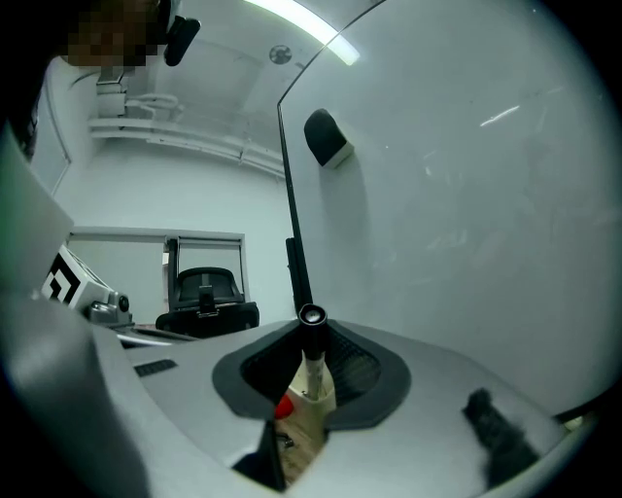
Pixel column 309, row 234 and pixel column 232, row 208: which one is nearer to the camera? pixel column 309, row 234
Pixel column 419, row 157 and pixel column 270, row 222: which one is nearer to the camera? pixel column 419, row 157
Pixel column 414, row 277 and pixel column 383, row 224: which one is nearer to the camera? pixel column 414, row 277
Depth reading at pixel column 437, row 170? 10.3 centimeters
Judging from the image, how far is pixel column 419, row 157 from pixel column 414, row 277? 12.1 centimeters
